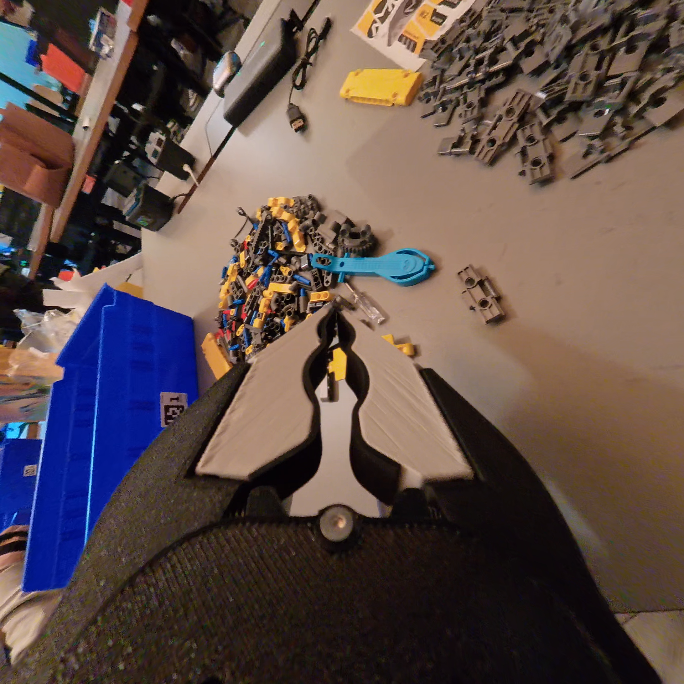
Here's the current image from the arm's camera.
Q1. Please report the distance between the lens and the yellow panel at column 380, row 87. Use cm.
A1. 24.7 centimeters.

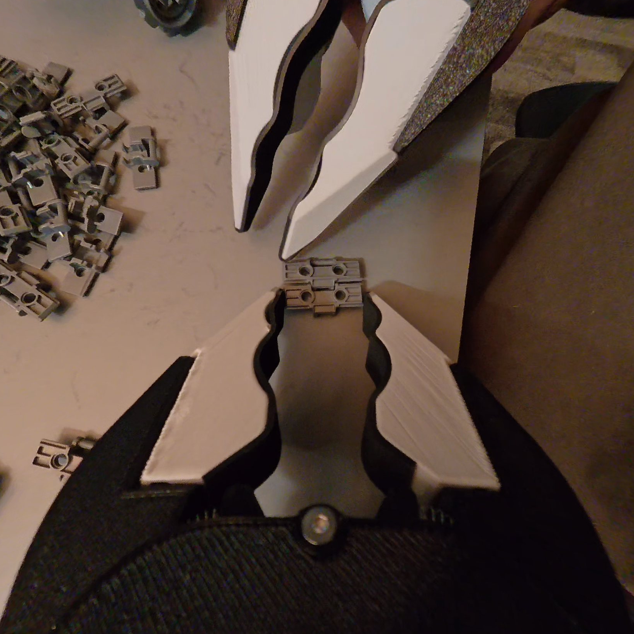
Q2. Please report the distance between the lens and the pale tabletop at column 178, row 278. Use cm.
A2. 15.7 centimeters.

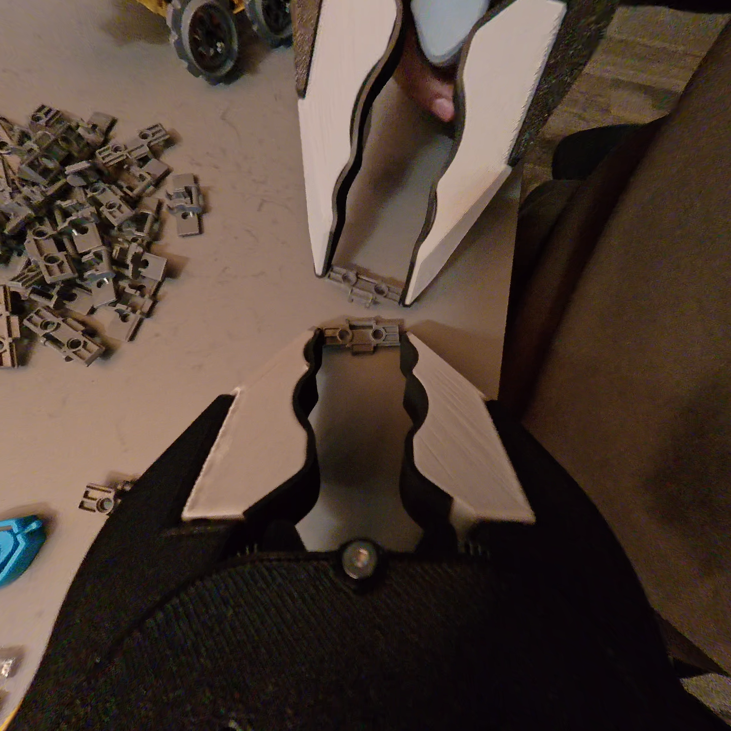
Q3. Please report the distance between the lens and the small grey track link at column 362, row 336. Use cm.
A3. 15.1 centimeters.

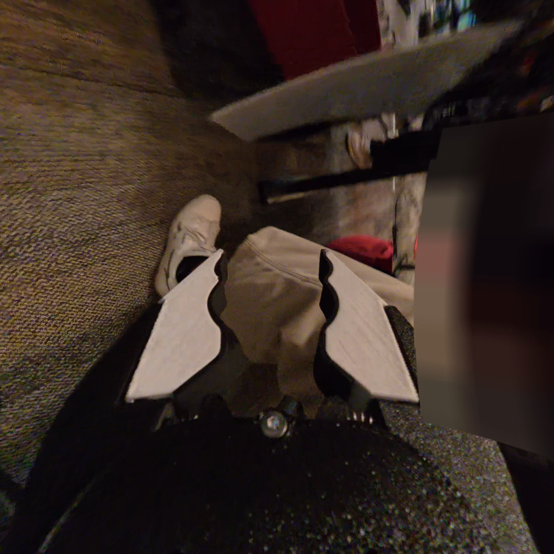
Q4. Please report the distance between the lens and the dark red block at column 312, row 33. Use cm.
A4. 65.9 centimeters.

